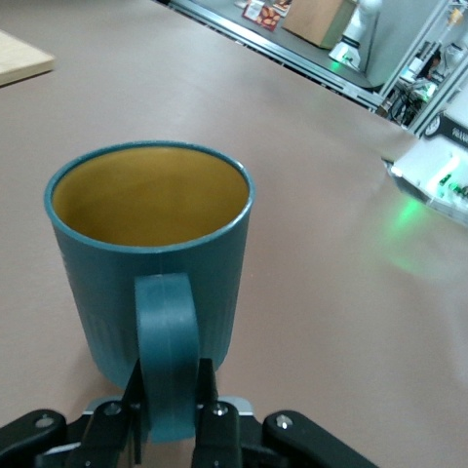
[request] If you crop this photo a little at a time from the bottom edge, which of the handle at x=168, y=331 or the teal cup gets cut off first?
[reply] The handle
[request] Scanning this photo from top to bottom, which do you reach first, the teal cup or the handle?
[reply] The teal cup
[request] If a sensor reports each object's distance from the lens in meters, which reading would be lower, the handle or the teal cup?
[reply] The handle
